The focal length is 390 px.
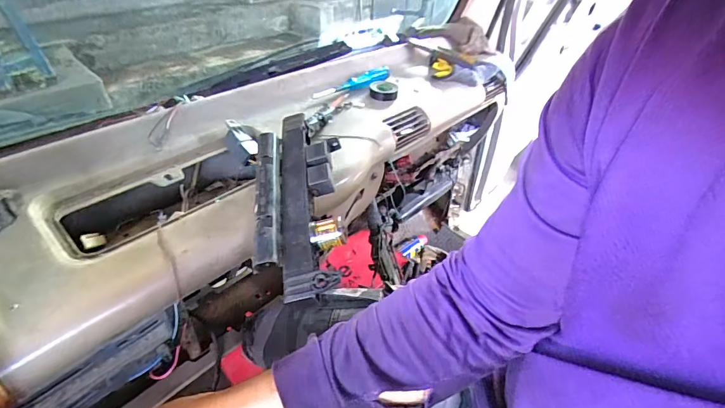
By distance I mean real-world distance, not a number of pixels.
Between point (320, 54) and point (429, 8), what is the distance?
527mm

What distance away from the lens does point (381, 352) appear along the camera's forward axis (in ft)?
1.112

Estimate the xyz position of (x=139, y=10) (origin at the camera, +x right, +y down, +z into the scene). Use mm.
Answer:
(-1044, -905, 1819)

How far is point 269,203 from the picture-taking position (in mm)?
429

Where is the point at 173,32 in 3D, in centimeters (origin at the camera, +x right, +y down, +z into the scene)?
(-93.1, -84.4, 191.7)

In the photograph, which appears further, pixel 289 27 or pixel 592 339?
pixel 289 27

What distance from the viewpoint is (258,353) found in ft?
1.674

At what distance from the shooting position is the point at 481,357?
339 millimetres

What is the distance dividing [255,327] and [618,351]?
0.432 metres

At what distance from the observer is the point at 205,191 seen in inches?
22.22

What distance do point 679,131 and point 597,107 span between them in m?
0.048

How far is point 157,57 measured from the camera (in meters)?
1.903

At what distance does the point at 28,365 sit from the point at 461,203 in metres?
1.303

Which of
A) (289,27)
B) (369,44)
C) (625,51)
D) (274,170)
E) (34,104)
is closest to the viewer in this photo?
(625,51)

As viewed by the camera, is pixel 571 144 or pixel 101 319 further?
pixel 101 319

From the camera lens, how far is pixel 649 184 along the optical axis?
0.212 m

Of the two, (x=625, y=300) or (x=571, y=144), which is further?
(x=571, y=144)

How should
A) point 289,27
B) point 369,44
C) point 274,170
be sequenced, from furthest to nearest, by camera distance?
1. point 289,27
2. point 369,44
3. point 274,170

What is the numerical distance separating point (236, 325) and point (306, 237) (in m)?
0.298

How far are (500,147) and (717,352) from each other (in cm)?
157.0

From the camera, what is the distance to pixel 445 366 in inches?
13.16

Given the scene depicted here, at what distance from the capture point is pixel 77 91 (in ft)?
4.796

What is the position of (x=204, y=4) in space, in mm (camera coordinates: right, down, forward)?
(-788, -997, 1941)
